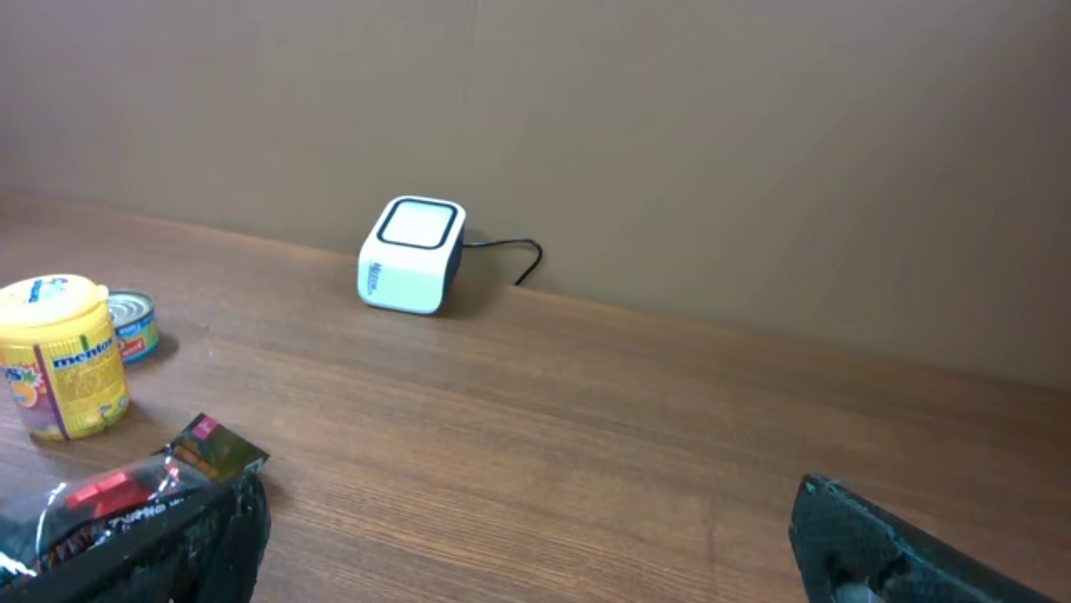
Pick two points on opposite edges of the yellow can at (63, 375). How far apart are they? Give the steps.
Real size ≈ 10.1 cm
Endpoints: (44, 277), (75, 437)
Apparent size = √((75 - 44)² + (437 - 277)²) = 163 px
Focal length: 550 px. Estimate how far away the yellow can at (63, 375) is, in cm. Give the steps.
Distance = focal length × real size / apparent size = 550 × 10.1 / 163 = 34.1 cm
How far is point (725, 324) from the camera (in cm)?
63.0
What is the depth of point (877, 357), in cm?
59.1
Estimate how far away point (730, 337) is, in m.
0.593
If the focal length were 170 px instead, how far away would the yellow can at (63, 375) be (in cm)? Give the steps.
Distance = focal length × real size / apparent size = 170 × 10.1 / 163 = 10.5 cm
